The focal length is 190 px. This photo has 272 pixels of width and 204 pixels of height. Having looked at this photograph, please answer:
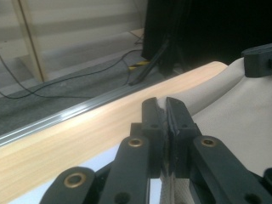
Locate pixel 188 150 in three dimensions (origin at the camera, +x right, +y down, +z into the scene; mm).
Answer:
(22, 20, 76)

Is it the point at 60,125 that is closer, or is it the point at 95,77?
the point at 60,125

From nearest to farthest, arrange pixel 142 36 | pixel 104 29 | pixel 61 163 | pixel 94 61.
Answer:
pixel 61 163, pixel 104 29, pixel 94 61, pixel 142 36

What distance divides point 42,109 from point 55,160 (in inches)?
41.29

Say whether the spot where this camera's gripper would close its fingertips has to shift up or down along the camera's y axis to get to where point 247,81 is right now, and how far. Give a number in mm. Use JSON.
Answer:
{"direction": "up", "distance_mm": 27}

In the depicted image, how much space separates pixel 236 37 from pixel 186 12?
1.323 feet

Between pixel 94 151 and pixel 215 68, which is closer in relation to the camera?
pixel 94 151

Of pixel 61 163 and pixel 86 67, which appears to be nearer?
pixel 61 163

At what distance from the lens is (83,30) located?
135.3cm

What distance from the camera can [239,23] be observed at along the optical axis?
980mm

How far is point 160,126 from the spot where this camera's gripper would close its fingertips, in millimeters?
33

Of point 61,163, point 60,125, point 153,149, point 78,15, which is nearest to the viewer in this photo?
point 153,149

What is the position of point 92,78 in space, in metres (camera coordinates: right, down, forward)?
(-0.349, -0.187, 1.495)

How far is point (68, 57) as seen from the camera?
1.670m

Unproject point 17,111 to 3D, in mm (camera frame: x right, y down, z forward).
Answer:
(-735, 61, 1171)

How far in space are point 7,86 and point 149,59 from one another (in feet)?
3.578

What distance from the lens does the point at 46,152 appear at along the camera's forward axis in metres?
0.288

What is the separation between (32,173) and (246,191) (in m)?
0.288

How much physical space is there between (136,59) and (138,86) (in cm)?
43.7

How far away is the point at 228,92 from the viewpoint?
16.8cm

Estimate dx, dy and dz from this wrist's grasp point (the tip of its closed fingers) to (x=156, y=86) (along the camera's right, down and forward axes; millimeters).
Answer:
(35, -43, 321)

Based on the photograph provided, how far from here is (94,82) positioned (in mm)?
1458

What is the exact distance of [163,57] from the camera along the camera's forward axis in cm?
149.7

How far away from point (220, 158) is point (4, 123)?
51.53 inches

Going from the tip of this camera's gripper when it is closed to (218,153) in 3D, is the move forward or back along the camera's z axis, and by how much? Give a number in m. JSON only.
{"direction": "back", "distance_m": 0.050}

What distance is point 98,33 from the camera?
1.443m

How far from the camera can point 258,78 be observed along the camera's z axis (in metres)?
0.165
